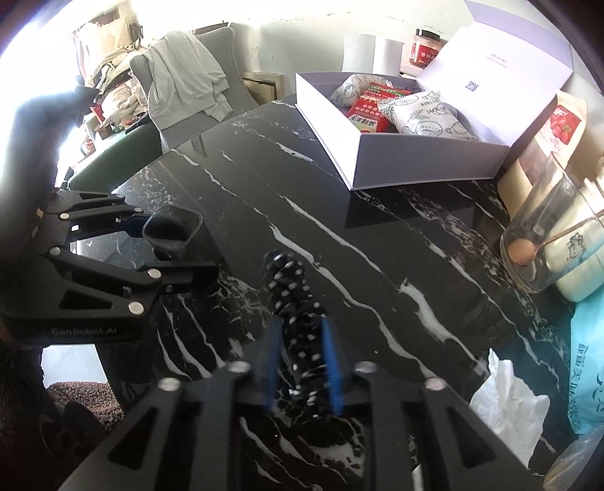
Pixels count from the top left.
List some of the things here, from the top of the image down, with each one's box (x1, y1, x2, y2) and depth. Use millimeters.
1. white patterned packet: [329, 74, 393, 107], 256 mm
2. red food packet: [347, 83, 411, 133], 235 mm
3. white patterned packet: [378, 91, 476, 140], 175 mm

